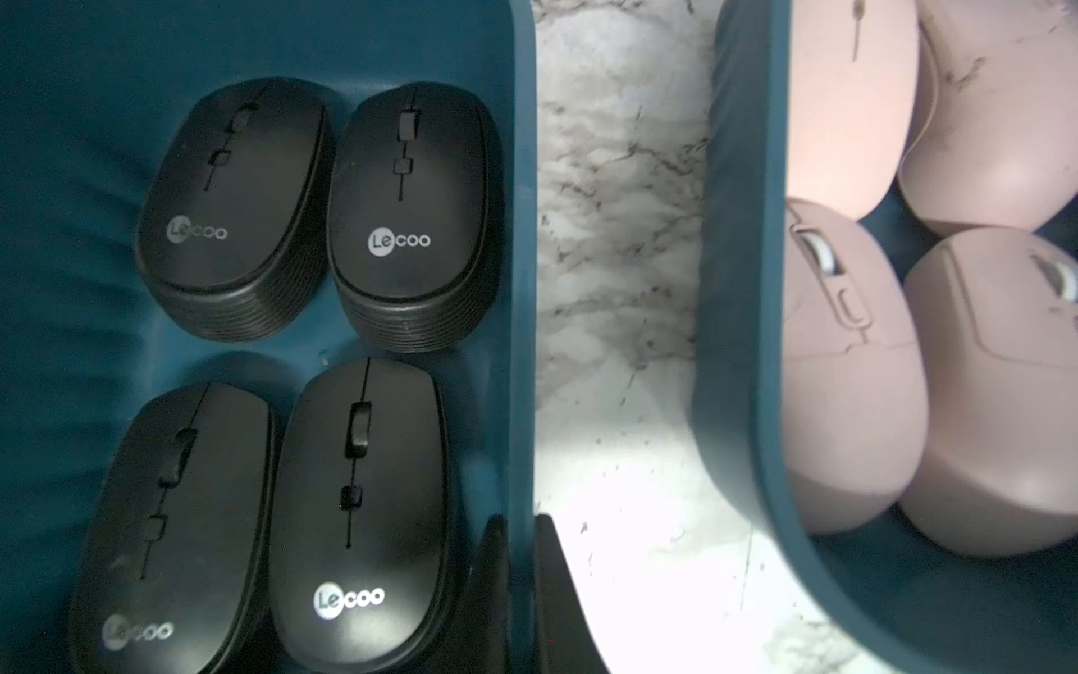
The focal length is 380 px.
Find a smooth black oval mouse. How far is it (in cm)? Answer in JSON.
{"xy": [230, 237], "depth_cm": 11.6}
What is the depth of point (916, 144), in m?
0.143
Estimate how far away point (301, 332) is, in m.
0.140
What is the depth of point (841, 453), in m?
0.110
